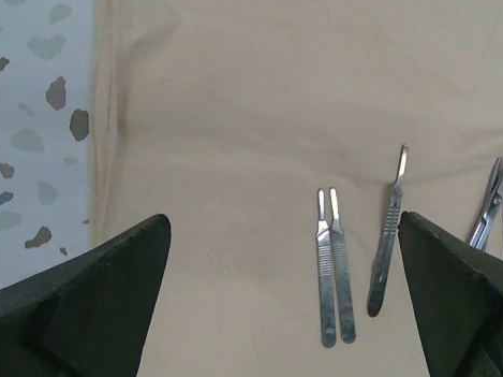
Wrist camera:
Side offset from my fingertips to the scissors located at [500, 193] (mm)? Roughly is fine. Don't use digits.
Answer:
One hundred fifty-seven millimetres right
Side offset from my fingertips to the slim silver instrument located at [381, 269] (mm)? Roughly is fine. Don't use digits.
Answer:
Sixty-three millimetres right
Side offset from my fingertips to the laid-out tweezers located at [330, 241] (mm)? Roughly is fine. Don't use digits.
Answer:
Twenty-five millimetres right
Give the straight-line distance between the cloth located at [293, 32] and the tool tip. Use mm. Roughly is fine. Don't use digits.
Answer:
One hundred sixty-three millimetres
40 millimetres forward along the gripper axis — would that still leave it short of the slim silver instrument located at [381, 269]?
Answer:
Yes
